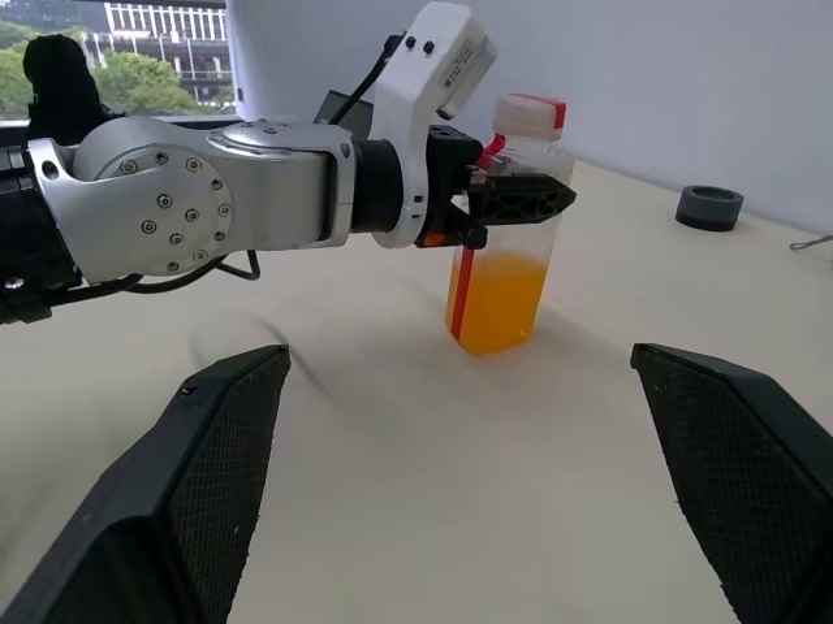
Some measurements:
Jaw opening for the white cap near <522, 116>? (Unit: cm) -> It measures about 2.1 cm.
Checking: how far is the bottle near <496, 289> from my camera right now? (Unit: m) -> Roughly 0.318 m.
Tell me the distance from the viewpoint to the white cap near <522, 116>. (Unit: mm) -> Looks like 263 mm.
